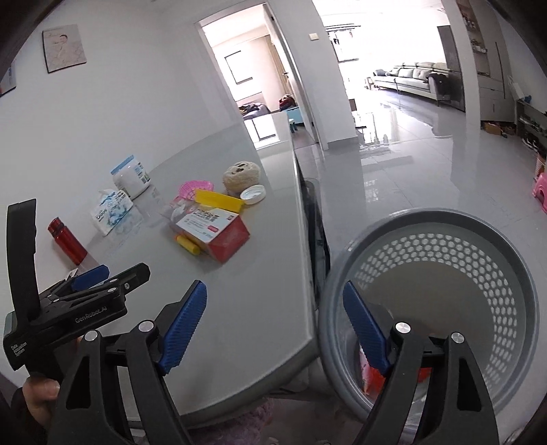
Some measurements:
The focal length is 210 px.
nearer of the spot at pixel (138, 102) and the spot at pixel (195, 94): The spot at pixel (138, 102).
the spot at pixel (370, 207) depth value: 132 centimetres.
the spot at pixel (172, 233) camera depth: 36 centimetres.
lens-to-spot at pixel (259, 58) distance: 438 centimetres.
